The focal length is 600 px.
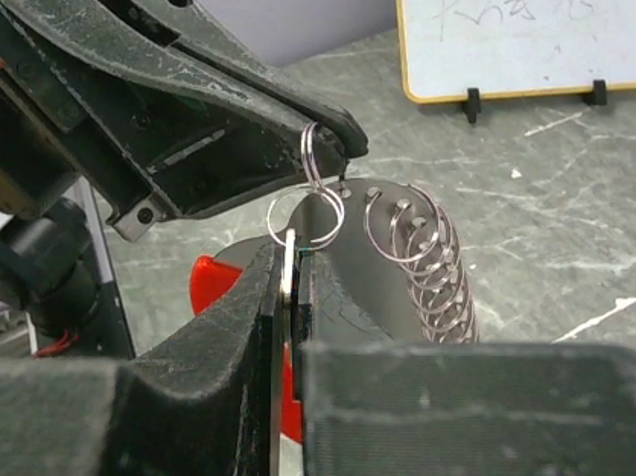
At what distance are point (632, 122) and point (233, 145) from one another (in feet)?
2.08

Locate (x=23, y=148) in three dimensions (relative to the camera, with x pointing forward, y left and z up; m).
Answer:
(0.306, 0.152, 0.046)

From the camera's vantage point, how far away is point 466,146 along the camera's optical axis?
682 mm

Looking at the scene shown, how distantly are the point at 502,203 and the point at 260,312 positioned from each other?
1.840ft

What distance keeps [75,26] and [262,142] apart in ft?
0.22

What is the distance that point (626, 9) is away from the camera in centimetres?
68.9

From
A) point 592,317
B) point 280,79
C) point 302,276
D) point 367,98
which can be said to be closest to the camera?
point 302,276

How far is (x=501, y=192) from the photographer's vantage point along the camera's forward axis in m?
0.64

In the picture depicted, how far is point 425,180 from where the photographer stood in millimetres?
658

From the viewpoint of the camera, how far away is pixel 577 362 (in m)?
0.04

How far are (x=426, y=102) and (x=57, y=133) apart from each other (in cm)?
55.9

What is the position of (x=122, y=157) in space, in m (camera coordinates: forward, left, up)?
(0.218, 0.072, 0.030)

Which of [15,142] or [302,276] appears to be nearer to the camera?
[302,276]

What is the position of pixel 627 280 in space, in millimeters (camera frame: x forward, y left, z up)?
(554, -286, -39)

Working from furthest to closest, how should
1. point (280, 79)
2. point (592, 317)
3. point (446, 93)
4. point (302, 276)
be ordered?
point (446, 93) > point (592, 317) > point (280, 79) > point (302, 276)

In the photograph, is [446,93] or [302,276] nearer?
[302,276]

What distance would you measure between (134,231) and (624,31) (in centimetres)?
68.3

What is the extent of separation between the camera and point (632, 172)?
63.3cm

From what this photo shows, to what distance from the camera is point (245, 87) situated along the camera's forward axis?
0.17 metres

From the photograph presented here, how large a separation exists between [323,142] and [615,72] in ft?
2.14

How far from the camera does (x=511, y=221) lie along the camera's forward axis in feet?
2.00

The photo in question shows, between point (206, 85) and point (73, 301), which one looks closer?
point (206, 85)

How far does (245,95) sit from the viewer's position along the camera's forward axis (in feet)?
0.56
